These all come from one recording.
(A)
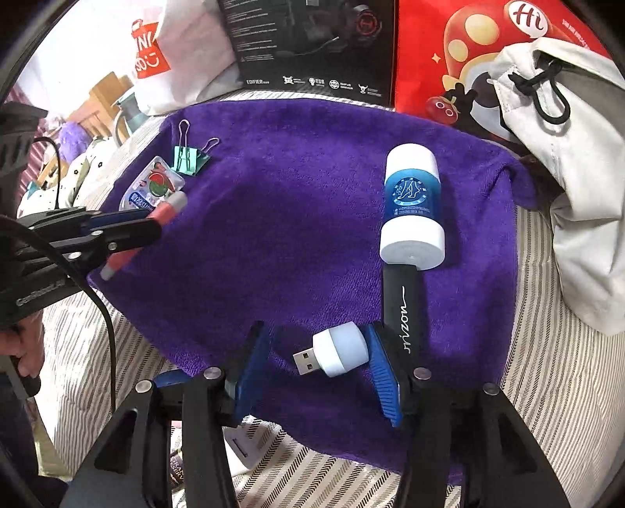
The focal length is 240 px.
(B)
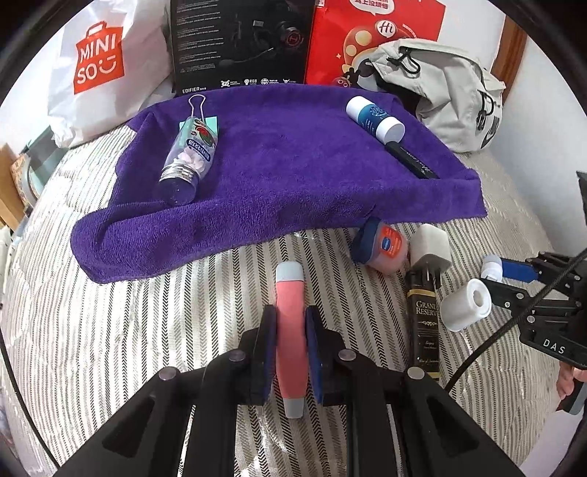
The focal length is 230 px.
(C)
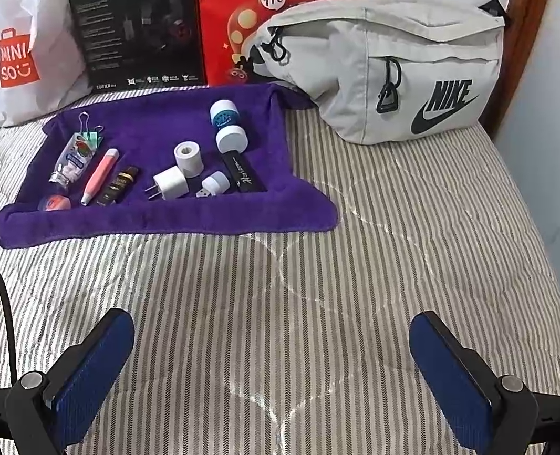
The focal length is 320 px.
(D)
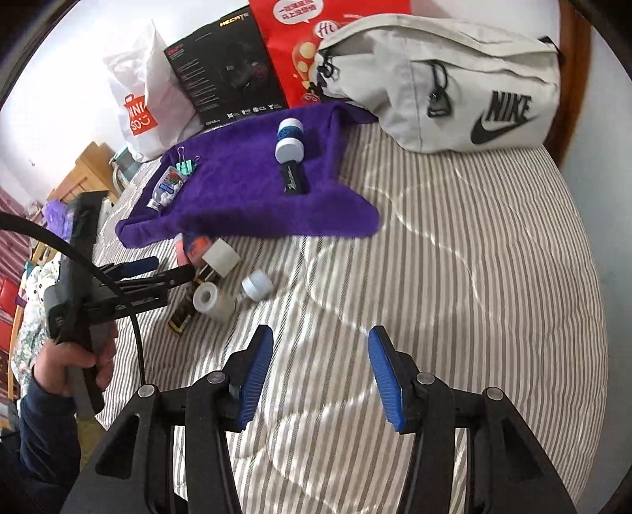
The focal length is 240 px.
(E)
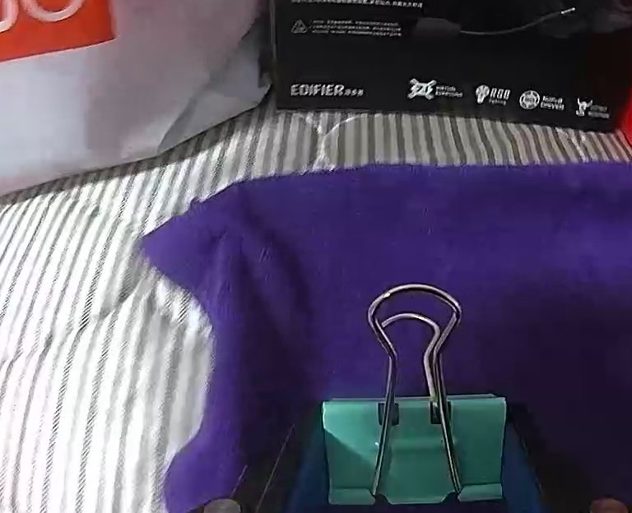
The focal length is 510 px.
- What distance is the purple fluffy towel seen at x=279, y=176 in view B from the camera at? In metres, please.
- ~0.182 m
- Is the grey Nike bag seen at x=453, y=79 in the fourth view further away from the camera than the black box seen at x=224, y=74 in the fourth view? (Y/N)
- N
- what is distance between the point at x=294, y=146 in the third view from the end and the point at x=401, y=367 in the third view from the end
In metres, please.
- ~0.286 m
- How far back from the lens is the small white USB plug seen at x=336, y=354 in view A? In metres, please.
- ~0.103 m
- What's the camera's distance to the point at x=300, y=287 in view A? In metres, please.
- ~0.140 m
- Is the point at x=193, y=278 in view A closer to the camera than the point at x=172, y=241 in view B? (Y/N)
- N
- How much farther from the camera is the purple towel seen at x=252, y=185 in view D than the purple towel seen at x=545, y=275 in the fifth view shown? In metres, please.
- 0.095 m
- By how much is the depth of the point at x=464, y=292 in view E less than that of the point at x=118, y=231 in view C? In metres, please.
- 0.114 m
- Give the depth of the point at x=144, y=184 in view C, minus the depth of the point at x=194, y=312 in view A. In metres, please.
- 0.211 m
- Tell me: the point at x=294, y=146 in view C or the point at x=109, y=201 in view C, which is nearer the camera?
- The point at x=109, y=201 in view C
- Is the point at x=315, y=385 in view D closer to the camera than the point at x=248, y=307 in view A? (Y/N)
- N
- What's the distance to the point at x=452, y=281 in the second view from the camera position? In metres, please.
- ~0.150 m
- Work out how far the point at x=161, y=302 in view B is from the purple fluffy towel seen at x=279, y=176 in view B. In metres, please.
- ~0.133 m
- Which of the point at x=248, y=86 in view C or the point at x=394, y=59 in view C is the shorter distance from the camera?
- The point at x=394, y=59 in view C
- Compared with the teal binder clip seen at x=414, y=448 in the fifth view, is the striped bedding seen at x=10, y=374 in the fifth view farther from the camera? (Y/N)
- Y
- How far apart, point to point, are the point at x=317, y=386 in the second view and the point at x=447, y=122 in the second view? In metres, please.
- ~0.379 m
